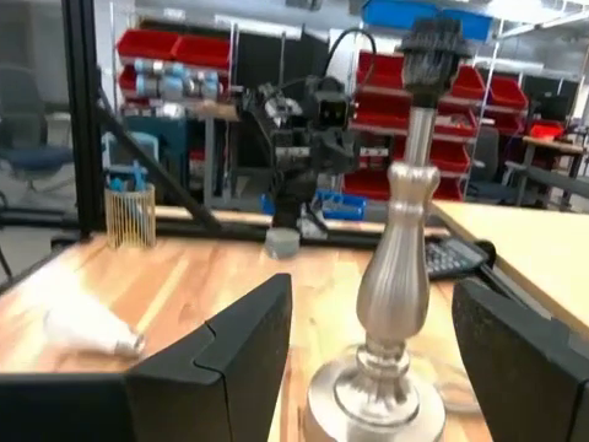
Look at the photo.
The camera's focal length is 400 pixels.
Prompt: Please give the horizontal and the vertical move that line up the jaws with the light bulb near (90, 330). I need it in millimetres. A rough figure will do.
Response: 273 millimetres left, 198 millimetres down.

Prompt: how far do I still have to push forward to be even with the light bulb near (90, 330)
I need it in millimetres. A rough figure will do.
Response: 254 millimetres.

